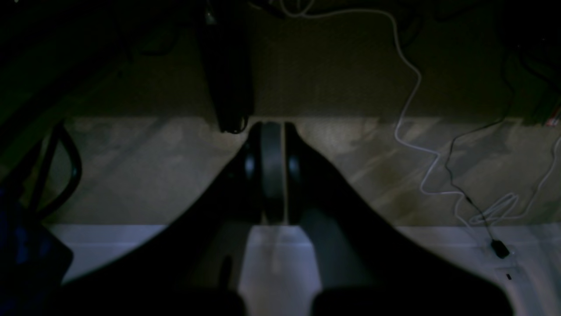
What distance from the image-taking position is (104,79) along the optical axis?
173 mm

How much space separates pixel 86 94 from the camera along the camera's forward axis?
0.518 ft
